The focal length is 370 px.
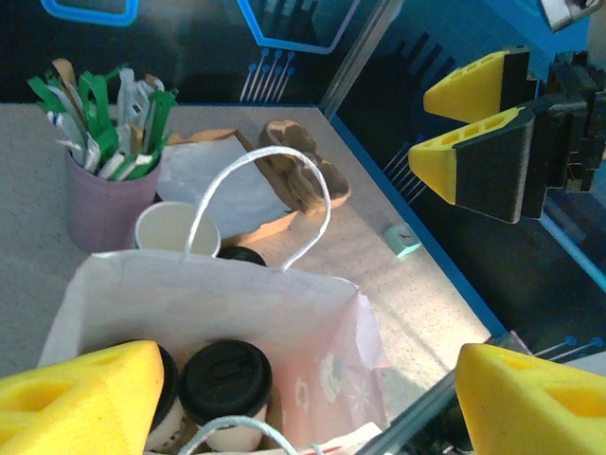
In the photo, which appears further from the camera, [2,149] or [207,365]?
[2,149]

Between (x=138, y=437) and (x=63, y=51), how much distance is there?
2.289 ft

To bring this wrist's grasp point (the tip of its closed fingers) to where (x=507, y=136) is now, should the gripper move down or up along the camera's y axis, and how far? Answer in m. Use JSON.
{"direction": "up", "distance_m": 0.078}

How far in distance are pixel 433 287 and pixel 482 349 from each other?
2.388 ft

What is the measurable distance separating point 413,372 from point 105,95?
594mm

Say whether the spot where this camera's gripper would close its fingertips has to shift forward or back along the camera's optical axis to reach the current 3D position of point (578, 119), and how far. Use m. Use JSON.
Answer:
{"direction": "forward", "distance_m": 0.075}

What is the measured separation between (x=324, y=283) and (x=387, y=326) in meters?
0.39

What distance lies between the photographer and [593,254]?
653 mm

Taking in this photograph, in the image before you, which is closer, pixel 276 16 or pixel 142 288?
pixel 142 288

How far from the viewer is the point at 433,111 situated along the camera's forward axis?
0.30 m

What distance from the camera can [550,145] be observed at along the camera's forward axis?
179mm

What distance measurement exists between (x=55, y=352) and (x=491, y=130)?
0.861 ft

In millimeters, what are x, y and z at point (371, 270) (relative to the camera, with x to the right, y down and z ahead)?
(134, 85, 718)

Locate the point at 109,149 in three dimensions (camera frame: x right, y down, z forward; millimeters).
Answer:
(-194, -78, 366)

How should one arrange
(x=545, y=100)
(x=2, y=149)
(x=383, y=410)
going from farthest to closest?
(x=2, y=149), (x=383, y=410), (x=545, y=100)

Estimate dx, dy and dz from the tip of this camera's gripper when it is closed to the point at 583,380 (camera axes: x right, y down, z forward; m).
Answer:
(0.053, -0.005, -0.023)

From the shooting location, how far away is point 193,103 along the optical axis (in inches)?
31.68

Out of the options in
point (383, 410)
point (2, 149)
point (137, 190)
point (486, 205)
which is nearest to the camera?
point (486, 205)

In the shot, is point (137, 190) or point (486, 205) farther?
point (137, 190)

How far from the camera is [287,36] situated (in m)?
0.80

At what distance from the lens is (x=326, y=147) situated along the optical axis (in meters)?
0.91

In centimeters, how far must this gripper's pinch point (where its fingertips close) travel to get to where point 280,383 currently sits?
37.1

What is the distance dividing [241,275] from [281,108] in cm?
72.4

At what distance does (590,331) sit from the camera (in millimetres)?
678

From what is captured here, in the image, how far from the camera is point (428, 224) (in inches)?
35.37

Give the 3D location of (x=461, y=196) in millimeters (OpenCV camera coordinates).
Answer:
(89, -17, 207)

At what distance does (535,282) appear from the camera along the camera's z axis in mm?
736
